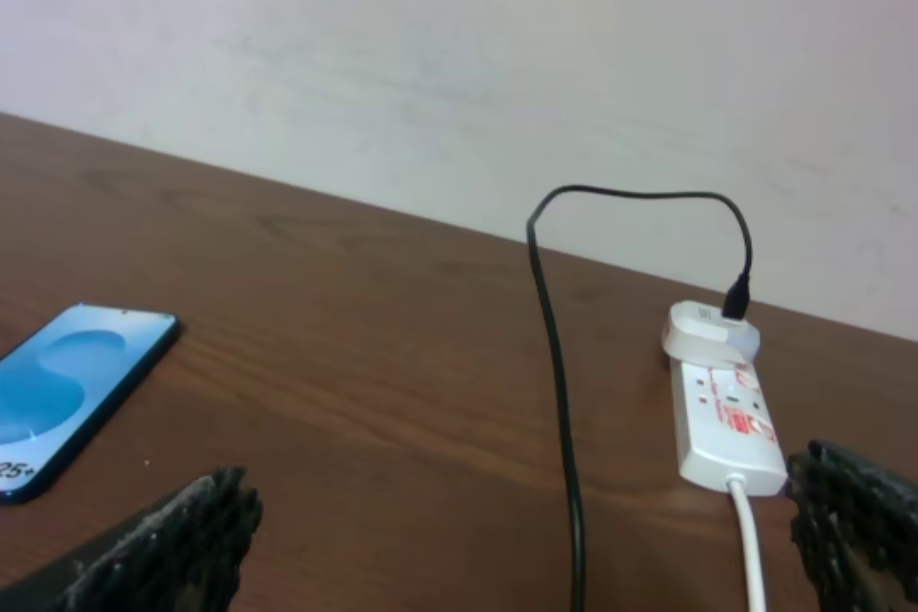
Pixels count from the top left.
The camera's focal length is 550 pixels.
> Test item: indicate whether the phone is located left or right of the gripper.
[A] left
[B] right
A
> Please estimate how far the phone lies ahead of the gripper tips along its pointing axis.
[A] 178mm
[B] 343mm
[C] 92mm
A
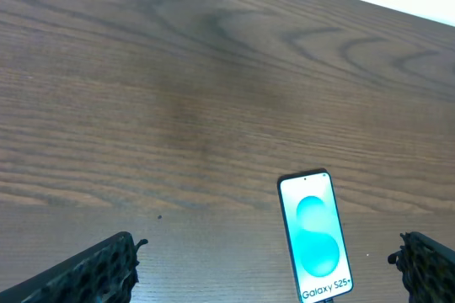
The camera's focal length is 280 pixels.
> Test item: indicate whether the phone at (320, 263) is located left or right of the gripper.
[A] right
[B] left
A
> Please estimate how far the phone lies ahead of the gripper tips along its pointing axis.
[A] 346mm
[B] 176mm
B
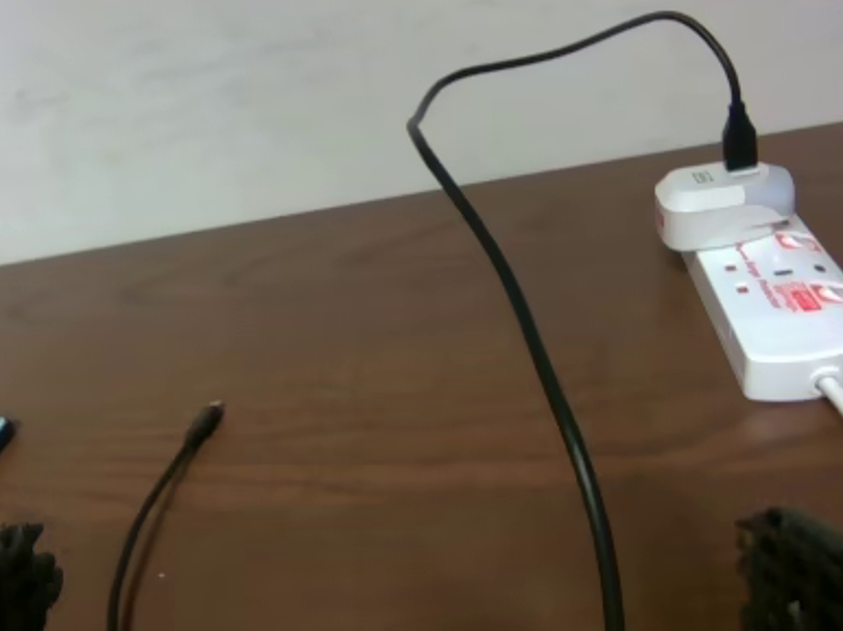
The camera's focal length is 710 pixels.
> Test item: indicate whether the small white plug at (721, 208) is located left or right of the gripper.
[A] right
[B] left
A
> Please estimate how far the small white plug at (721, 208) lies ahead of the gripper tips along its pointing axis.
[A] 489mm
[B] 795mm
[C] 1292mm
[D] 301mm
D
